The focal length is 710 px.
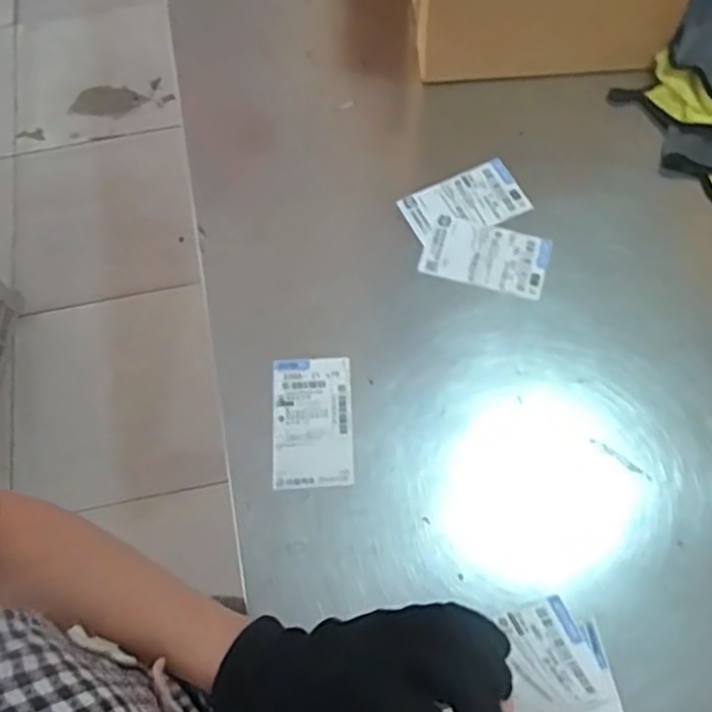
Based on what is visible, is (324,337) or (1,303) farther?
(1,303)

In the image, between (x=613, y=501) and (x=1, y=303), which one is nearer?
(x=613, y=501)

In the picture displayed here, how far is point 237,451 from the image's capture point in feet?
2.224

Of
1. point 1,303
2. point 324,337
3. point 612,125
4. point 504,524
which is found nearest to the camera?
point 504,524

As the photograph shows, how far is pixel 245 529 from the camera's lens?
0.649 metres

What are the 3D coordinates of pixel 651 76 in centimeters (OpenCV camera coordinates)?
(35.0, -33.1, 83.8)

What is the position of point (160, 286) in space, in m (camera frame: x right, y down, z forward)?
(-0.452, -0.160, 1.637)

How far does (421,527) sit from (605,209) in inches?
16.17

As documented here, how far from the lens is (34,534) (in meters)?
0.413

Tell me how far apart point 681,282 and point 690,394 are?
13.1cm

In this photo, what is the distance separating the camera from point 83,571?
0.403 metres

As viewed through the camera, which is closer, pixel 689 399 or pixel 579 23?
pixel 689 399

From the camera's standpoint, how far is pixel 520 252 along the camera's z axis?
75.6 centimetres

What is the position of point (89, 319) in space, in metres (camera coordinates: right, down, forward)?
(-0.603, -0.082, 1.605)

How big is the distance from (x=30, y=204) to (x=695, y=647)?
65.67 inches

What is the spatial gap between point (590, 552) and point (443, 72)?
557mm

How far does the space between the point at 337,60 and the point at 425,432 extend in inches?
19.58

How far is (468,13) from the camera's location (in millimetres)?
768

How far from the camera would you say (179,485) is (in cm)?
144.5

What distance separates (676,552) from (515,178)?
42.3 centimetres

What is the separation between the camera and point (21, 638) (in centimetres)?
29.5

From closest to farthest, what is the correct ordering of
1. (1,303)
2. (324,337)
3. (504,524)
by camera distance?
(504,524)
(324,337)
(1,303)

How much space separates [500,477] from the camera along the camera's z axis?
26.46 inches
